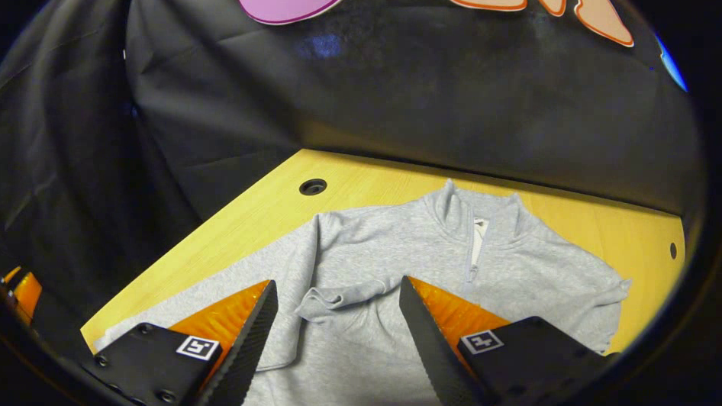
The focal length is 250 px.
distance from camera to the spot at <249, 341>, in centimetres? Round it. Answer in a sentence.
Along the camera's viewing axis, the spot at <249, 341> is 8 cm out.
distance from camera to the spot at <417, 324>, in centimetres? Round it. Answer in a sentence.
Along the camera's viewing axis, the spot at <417, 324> is 11 cm out.
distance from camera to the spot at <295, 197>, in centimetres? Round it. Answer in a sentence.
Along the camera's viewing axis, the spot at <295, 197> is 45 cm out.
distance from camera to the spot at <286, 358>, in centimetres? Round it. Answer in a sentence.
Along the camera's viewing axis, the spot at <286, 358> is 19 cm out.
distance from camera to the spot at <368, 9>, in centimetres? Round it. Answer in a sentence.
Along the camera's viewing axis, the spot at <368, 9> is 26 cm out.
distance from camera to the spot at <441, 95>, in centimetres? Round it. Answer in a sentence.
Along the camera's viewing axis, the spot at <441, 95> is 34 cm out.
